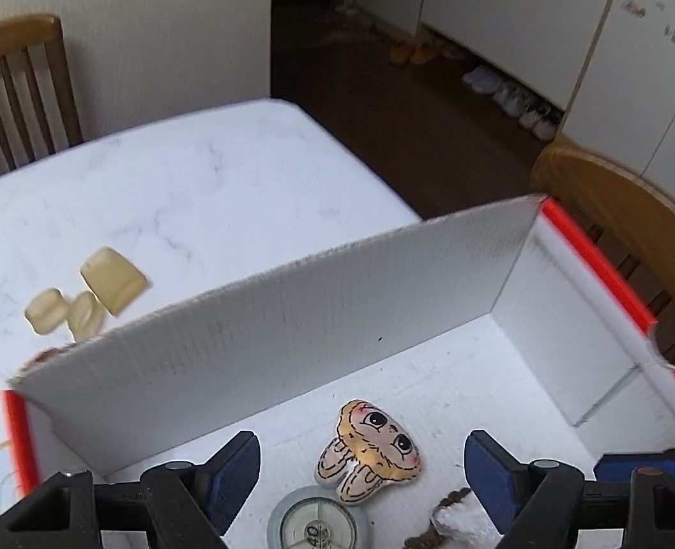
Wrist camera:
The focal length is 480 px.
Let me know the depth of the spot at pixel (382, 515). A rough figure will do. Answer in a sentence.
Seen from the camera, the spot at pixel (382, 515) lies at a depth of 0.23 meters.
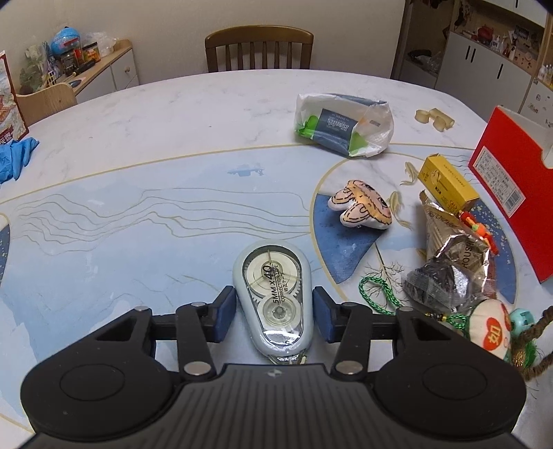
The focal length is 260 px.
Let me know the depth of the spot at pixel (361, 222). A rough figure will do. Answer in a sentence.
Seen from the camera, the spot at pixel (361, 222) lies at a depth of 0.20 meters.
